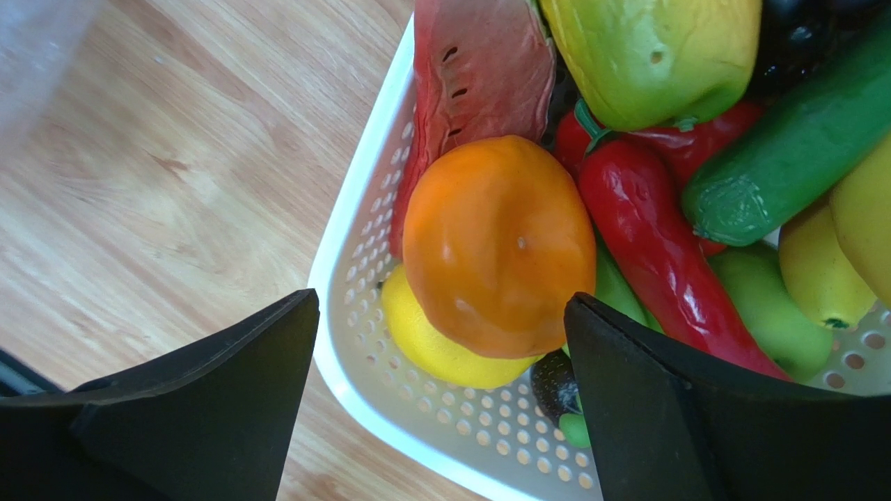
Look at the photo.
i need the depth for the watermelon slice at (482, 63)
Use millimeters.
152 mm.
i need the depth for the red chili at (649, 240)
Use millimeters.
161 mm.
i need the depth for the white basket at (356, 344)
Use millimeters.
214 mm.
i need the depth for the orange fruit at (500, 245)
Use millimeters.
155 mm.
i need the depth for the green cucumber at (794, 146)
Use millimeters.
135 mm.
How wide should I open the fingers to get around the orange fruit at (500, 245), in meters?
0.074 m.
